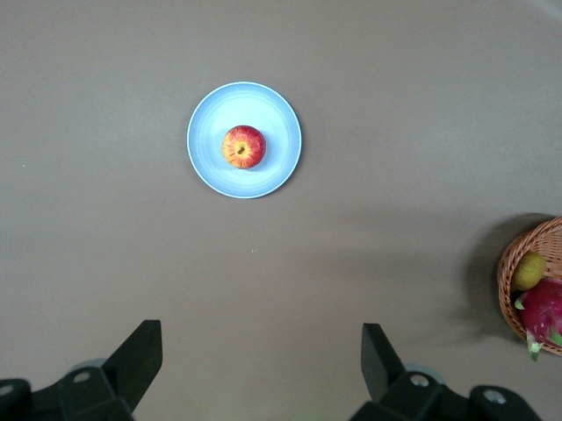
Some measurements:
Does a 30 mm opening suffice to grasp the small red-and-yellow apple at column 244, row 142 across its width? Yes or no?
no
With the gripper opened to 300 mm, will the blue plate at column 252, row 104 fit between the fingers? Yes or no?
yes
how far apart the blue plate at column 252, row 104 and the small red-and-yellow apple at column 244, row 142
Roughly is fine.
Straight line: 90 mm.
